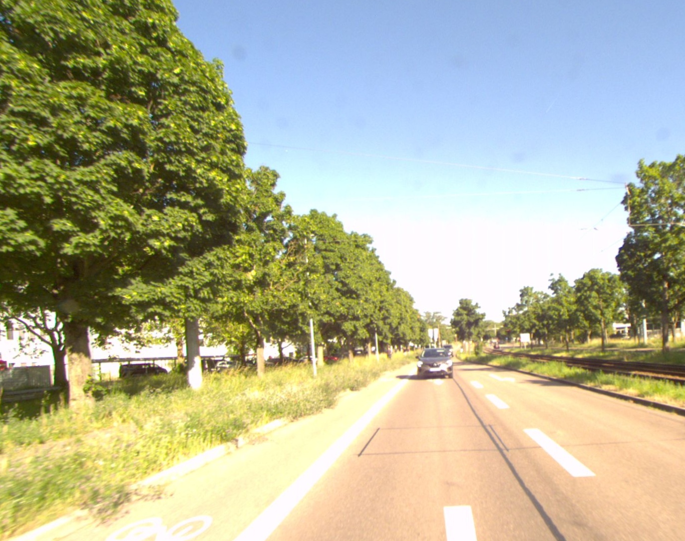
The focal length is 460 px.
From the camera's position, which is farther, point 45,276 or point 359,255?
point 359,255

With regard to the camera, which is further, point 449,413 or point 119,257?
point 119,257

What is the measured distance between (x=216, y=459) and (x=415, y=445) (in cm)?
308

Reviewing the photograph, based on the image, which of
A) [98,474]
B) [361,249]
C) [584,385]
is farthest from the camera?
[361,249]

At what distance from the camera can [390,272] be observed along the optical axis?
49808 millimetres

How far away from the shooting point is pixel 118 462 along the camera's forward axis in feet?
17.8

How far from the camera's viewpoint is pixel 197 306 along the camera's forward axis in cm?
1242

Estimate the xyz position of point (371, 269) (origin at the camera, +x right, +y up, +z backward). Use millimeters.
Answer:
(2738, 25, -38690)

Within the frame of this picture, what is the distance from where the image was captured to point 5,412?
21.1m

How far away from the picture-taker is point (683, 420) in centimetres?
727

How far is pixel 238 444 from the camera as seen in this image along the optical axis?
7150mm

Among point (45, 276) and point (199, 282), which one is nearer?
point (199, 282)

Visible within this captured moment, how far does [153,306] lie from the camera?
38.0ft

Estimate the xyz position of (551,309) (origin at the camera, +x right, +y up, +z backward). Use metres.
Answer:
(24.65, -4.23, -50.03)

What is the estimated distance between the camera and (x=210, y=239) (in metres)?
13.8

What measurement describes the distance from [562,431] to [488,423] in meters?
1.82

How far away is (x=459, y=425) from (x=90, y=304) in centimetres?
911

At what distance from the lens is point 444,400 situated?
13.2 m

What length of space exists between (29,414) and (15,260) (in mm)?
11725

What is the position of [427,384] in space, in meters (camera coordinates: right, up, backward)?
(3.86, -5.02, -19.54)

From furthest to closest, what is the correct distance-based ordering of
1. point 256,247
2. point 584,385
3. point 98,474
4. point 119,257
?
point 256,247 > point 584,385 > point 119,257 > point 98,474

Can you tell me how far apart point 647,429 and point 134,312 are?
11.1m

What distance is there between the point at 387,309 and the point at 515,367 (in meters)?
21.0
